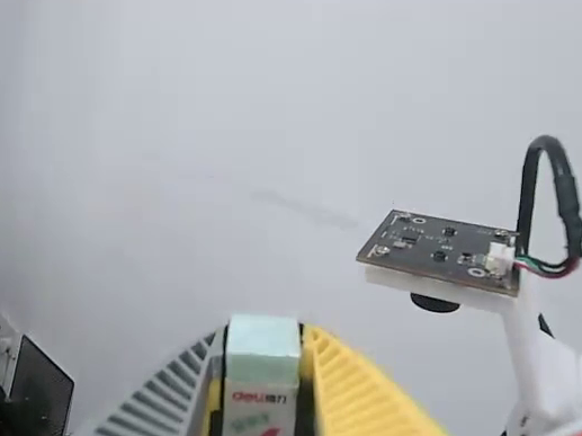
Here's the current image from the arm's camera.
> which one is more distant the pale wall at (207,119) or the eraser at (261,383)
pale wall
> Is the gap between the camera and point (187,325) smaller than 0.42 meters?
no
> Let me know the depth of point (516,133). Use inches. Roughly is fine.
22
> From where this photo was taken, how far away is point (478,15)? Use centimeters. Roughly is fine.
57
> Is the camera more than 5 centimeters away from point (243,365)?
yes
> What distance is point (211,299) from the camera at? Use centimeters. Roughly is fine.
83
